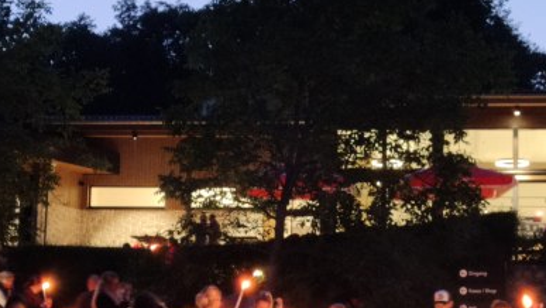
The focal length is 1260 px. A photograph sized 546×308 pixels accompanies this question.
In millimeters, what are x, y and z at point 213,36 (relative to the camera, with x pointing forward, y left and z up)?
(21744, 1013, 2020)

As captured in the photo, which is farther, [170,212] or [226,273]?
[170,212]

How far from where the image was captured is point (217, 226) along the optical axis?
74.7 ft

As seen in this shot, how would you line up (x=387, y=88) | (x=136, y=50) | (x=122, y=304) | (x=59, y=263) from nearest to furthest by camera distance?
(x=122, y=304)
(x=387, y=88)
(x=59, y=263)
(x=136, y=50)

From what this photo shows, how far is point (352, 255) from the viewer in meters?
21.5

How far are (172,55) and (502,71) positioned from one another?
37.7 meters

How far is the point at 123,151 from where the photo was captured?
131 ft

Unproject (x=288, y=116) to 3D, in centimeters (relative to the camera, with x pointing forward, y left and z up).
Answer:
(2255, -28, 67)

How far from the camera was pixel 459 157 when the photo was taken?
21872 mm

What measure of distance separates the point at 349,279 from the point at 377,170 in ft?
6.68

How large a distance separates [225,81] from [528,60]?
36.1 meters

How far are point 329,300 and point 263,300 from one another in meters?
7.35

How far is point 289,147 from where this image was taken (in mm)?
22459

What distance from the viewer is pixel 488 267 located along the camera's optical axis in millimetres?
14054

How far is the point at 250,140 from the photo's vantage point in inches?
882

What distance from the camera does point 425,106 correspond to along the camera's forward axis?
21.5 meters

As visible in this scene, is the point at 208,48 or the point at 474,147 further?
the point at 474,147

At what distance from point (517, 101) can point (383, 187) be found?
1551 centimetres

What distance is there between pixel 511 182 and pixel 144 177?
14627 mm

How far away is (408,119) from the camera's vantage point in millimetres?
21727

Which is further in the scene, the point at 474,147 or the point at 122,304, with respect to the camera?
the point at 474,147

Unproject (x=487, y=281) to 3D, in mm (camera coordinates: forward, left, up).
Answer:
(13986, -2412, -1435)

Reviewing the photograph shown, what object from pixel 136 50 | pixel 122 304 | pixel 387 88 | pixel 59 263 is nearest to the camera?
pixel 122 304
